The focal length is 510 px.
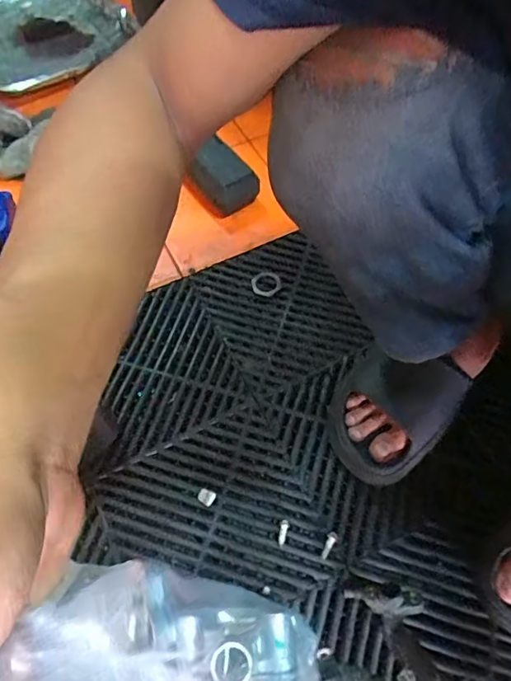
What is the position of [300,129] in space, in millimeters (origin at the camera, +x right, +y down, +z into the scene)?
(22, -103, 249)

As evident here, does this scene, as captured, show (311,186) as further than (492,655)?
No

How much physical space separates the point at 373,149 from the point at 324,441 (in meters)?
0.40

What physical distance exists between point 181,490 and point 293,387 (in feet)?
0.57

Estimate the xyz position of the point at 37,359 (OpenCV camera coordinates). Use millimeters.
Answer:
(-79, 7, 186)

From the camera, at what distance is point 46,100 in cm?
85.9

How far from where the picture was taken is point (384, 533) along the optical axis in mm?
530

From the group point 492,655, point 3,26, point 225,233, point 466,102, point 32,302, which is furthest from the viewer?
point 3,26

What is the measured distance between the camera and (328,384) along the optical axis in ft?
2.03

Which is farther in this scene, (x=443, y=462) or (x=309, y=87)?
(x=443, y=462)

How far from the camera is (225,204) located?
2.348 feet

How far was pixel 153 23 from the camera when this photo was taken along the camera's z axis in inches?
11.32

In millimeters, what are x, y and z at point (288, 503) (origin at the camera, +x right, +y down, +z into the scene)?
(35, 175, 548)

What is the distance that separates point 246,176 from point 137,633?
58.8 centimetres

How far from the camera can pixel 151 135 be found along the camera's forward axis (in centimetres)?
26.7

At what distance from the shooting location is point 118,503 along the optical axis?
1.798 feet

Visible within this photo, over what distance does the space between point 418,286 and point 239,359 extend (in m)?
0.32

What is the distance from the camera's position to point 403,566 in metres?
0.52

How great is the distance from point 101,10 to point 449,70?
1030 mm

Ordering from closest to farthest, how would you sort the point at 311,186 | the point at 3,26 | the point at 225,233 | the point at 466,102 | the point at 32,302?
the point at 32,302 < the point at 466,102 < the point at 311,186 < the point at 225,233 < the point at 3,26

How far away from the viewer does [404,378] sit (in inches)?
20.94

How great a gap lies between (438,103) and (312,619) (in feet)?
1.51
